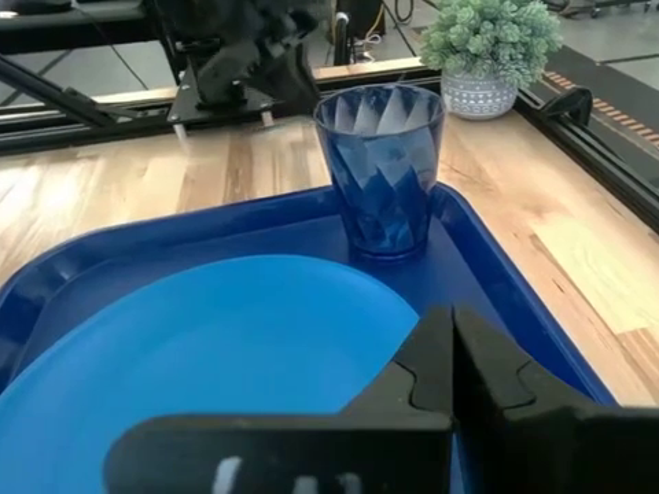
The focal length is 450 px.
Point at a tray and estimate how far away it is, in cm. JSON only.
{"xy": [107, 262], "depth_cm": 35.8}
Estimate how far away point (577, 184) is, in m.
0.421
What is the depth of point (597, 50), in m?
3.036
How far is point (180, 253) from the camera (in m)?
0.365
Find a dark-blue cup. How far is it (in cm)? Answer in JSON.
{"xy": [378, 121], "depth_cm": 33.4}
